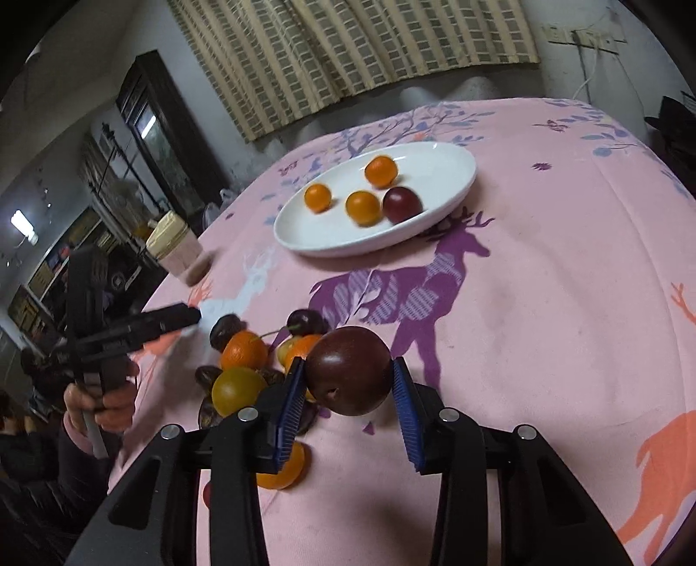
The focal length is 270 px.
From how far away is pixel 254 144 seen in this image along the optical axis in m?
1.287

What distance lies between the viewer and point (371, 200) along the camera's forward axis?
26.0 centimetres

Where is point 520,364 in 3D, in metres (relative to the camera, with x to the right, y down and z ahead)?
(0.098, 0.039, 0.128)

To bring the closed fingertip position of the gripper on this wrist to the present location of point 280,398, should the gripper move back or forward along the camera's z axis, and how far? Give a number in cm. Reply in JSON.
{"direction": "back", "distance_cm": 4.3}

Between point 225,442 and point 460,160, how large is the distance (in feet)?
1.091

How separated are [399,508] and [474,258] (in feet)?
0.592

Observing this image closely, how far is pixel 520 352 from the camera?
0.435 feet

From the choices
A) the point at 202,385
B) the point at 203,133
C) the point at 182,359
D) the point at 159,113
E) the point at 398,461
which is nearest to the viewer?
the point at 398,461

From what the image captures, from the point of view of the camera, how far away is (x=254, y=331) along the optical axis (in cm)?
25.4

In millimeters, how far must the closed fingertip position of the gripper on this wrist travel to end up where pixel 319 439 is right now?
62

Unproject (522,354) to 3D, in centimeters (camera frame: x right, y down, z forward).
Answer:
(10.1, 3.4, 13.1)

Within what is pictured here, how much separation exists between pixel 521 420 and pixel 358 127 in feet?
2.492

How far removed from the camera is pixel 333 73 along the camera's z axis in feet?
2.482

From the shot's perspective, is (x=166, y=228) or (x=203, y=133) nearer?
(x=166, y=228)

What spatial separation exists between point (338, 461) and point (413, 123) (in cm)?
59.3

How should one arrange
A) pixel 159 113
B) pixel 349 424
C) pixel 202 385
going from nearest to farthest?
pixel 349 424
pixel 202 385
pixel 159 113

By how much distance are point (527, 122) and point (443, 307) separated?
0.443 metres

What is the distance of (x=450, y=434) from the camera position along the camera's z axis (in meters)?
0.067

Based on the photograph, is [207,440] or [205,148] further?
[205,148]

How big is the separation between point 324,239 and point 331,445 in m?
0.220

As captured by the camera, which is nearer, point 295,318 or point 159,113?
point 295,318

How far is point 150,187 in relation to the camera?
5.254 ft

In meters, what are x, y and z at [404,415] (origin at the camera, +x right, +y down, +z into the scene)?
(0.019, 0.042, 0.088)

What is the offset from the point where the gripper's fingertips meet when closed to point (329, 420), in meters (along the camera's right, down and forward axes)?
(-0.014, 0.043, 0.031)

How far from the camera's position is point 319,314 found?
210 millimetres

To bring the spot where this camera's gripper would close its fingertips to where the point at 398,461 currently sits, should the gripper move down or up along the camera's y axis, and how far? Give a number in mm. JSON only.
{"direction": "down", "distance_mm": 53}

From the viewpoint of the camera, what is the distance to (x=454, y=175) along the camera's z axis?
269 millimetres
